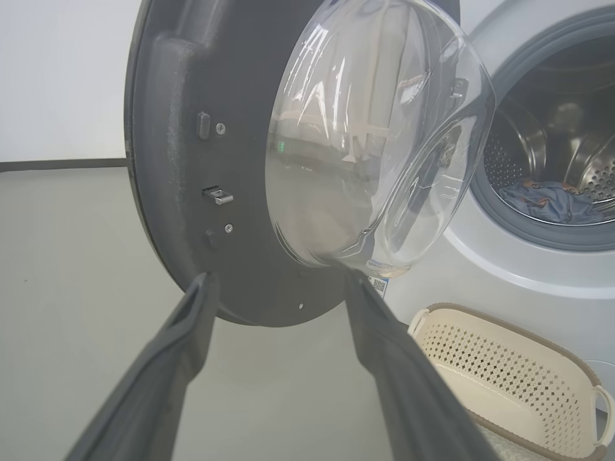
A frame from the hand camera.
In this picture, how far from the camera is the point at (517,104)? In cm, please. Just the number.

71.3

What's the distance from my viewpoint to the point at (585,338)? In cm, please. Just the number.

53.1

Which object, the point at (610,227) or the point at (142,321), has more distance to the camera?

point at (142,321)

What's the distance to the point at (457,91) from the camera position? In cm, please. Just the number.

29.7

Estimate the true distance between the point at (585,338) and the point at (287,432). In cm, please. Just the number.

52.0

